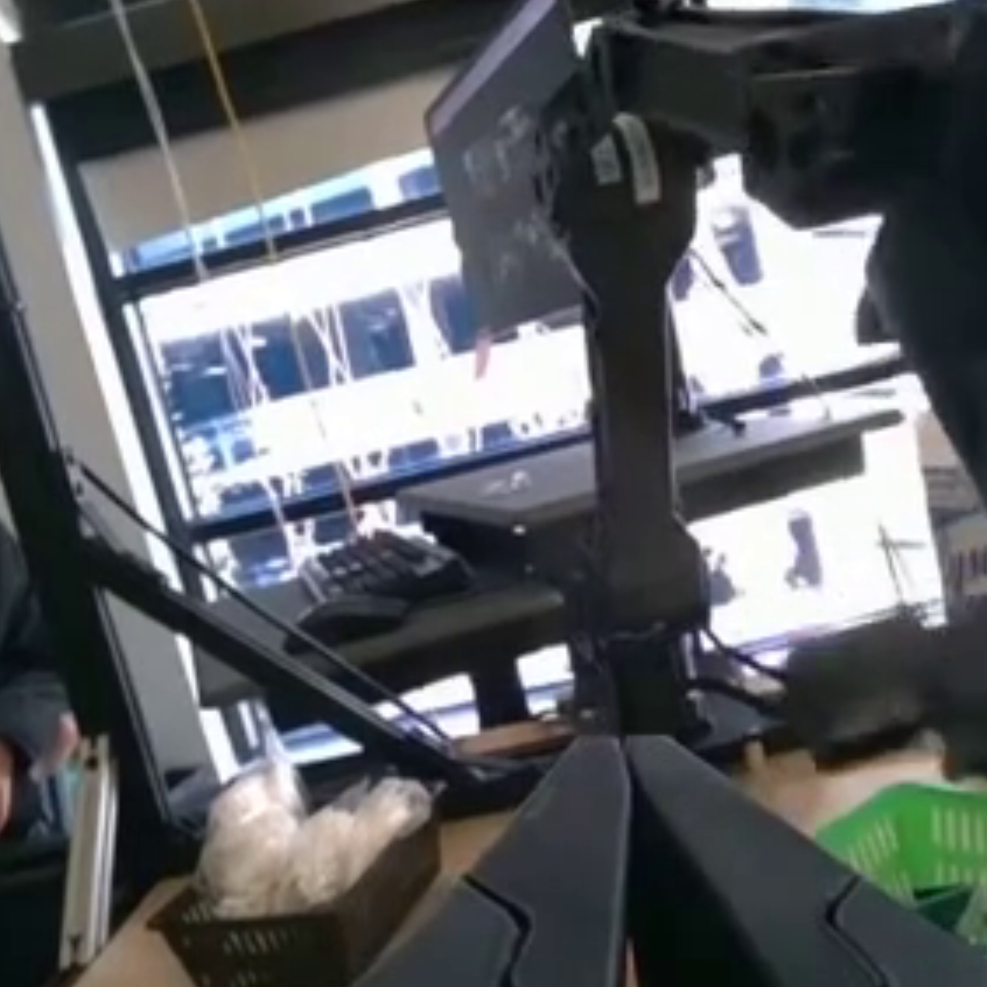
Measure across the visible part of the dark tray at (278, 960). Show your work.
Physical span ≈ 12.5 cm
Opposite edges: (185, 965), (417, 898)
Apparent span = √((417 − 185)² + (965 − 898)²) = 241 px
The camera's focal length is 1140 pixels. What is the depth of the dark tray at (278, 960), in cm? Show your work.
Distance = focal length × physical span / apparent span = 1140 × 12.5 / 241 = 59.1 cm
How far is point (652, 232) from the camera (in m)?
0.555
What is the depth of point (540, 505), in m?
1.116
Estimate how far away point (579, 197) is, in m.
0.538
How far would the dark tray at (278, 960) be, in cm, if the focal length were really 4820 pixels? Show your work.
Distance = focal length × physical span / apparent span = 4820 × 12.5 / 241 = 250.0 cm
